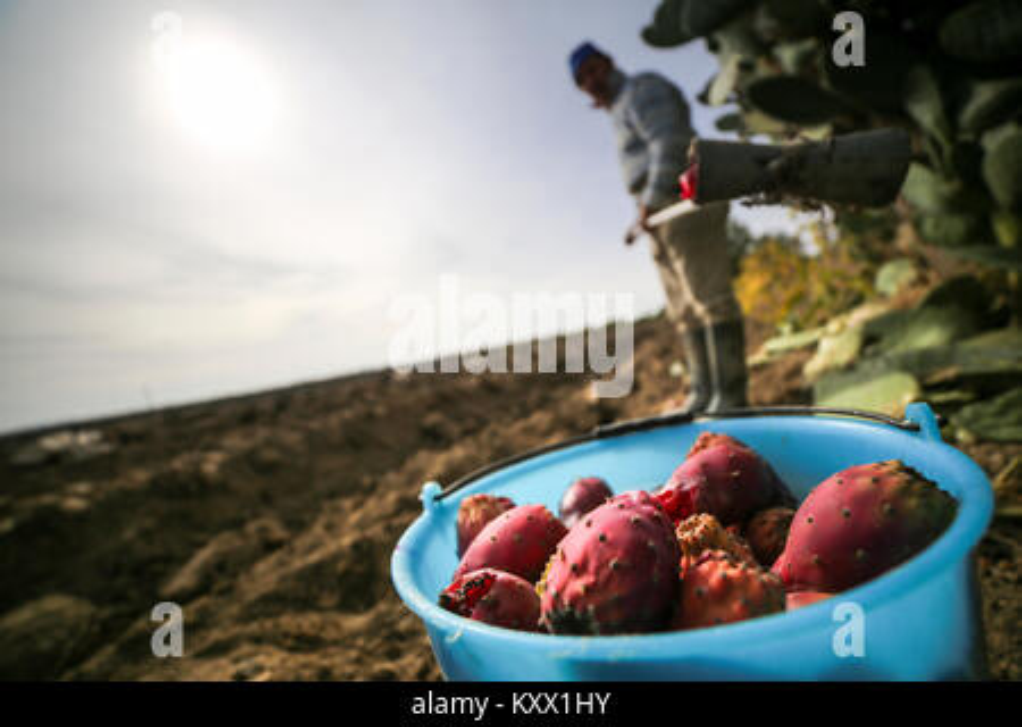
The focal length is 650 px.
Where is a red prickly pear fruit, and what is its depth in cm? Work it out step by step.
Position in the image: (861, 525)
Edges: (775, 571), (939, 489)
Size in pixels = sqrt((939 - 775)^2 + (571 - 489)^2) = 183 px
Real size: about 9.5 cm
Depth = focal length * real size / size in pixels = 650 * 9.5 / 183 = 33.7 cm
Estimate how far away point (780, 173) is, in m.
0.461
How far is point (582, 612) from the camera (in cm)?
31.5
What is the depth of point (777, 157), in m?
0.464
